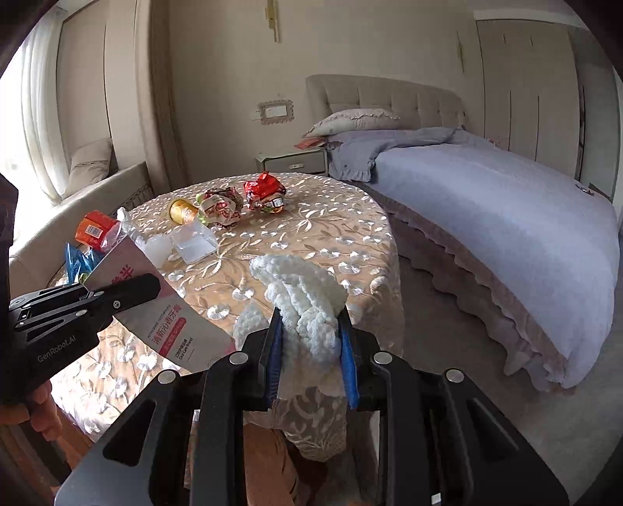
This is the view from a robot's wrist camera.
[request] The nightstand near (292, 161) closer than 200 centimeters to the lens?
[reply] Yes
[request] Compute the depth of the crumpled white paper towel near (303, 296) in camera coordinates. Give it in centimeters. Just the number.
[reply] 10.7
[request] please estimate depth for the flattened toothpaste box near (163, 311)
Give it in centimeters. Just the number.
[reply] 14.6
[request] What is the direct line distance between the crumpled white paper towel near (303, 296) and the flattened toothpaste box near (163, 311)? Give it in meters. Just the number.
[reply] 0.112
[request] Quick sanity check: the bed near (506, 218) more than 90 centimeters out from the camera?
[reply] No
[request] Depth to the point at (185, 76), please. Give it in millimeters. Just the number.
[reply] 1231
